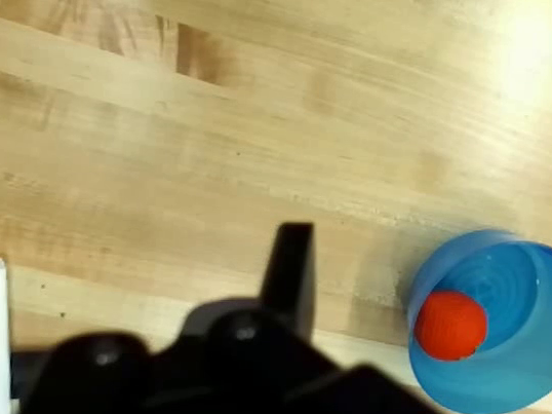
If the camera had to face away from the red ball, which way would it rotate, right or left?
left
Suppose the planner mirrors the frame horizontally. Which side, left or right, holds the red ball?
left
